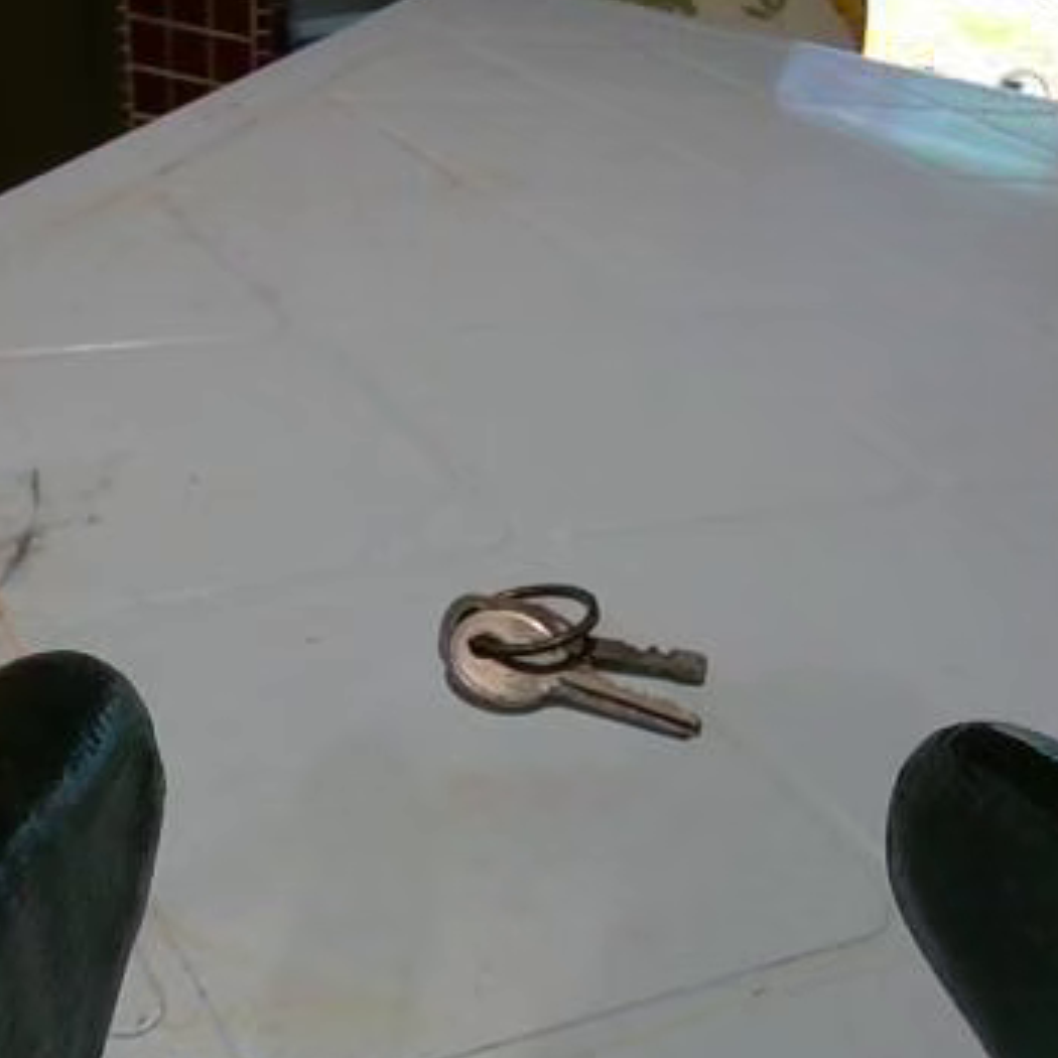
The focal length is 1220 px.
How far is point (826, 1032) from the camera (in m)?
0.17
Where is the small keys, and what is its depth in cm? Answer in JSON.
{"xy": [554, 657], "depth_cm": 23.0}
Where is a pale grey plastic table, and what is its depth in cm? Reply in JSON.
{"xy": [391, 258], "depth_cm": 36.9}
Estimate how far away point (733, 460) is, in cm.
29.7
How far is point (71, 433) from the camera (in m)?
0.28
